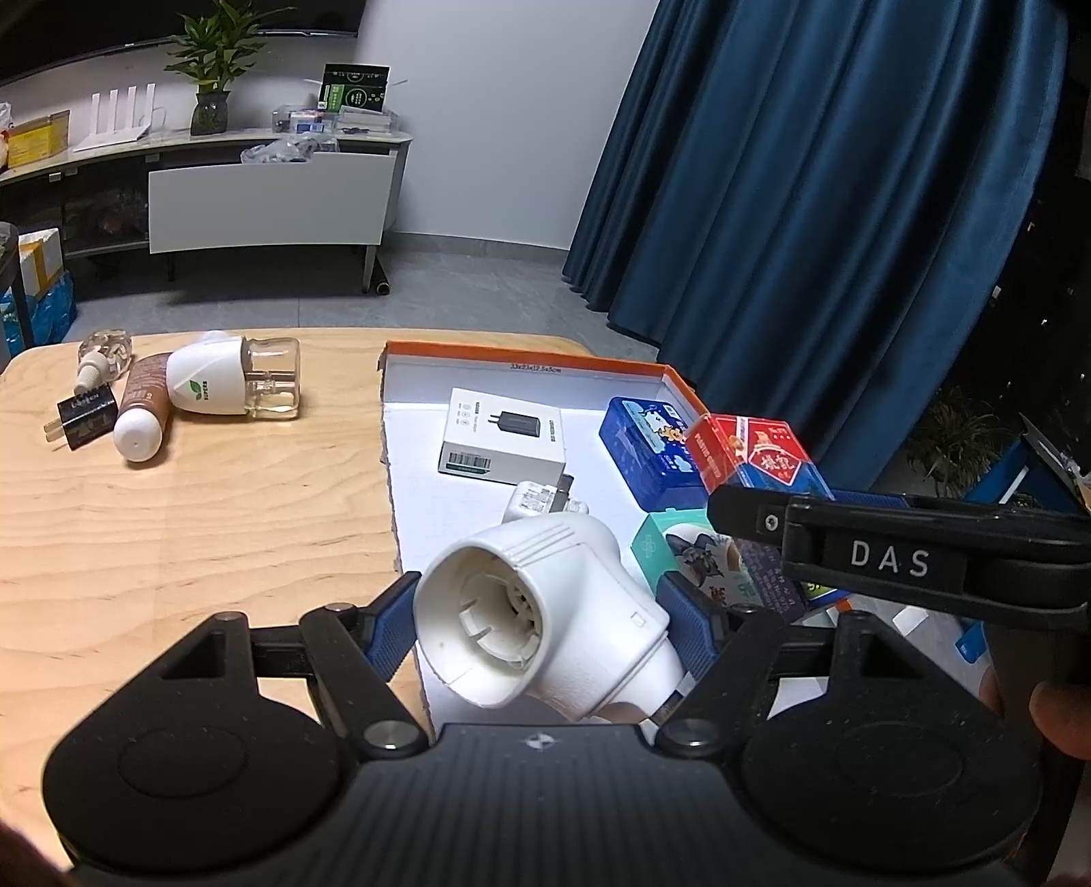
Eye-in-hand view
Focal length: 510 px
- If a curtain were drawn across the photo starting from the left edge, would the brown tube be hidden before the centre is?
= yes
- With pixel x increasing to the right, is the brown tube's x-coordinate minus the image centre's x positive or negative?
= negative
